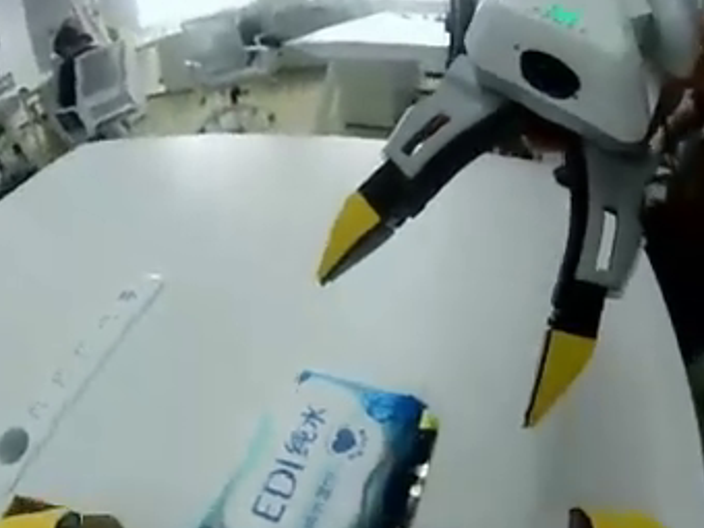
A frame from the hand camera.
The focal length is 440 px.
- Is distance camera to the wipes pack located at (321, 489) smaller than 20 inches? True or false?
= True
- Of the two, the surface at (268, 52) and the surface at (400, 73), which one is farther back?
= surface at (268, 52)
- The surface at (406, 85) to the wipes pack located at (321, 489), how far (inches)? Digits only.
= 93.5
